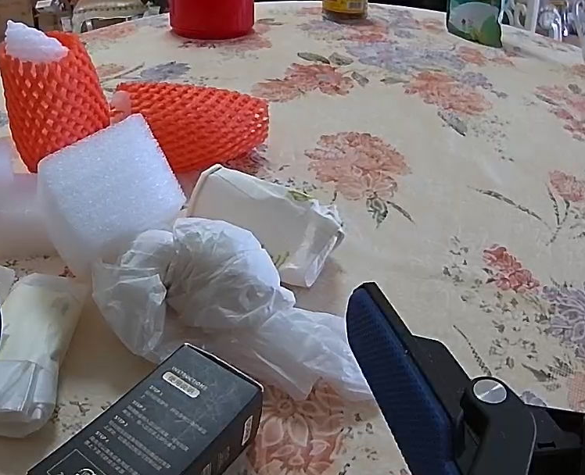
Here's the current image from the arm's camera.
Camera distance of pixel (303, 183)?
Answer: around 37.7 cm
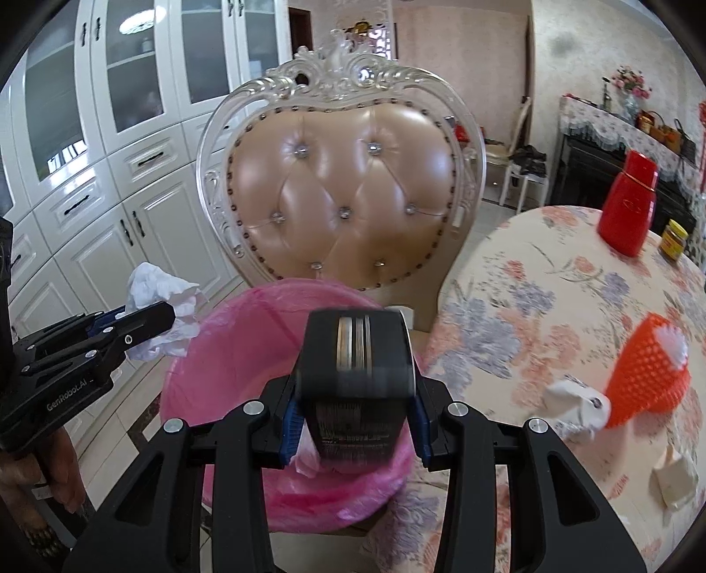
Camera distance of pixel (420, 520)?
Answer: around 14.8 cm
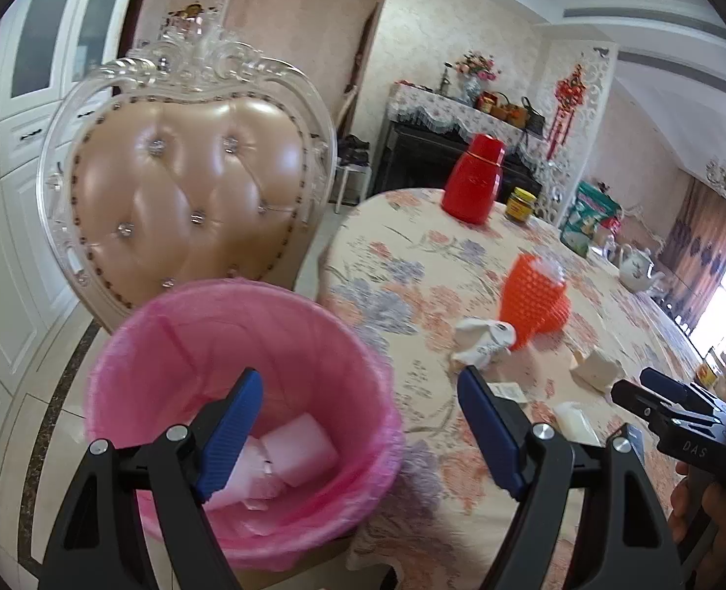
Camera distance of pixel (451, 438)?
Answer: around 24.7 cm
